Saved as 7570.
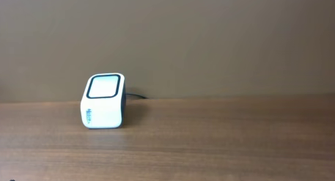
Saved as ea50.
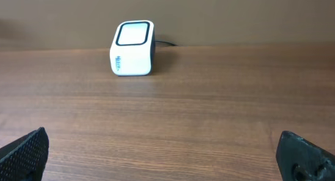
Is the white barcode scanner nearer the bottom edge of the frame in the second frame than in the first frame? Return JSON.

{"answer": "no"}

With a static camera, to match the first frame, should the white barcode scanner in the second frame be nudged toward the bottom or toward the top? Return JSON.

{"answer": "toward the bottom"}

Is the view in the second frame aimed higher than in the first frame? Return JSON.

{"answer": "no"}

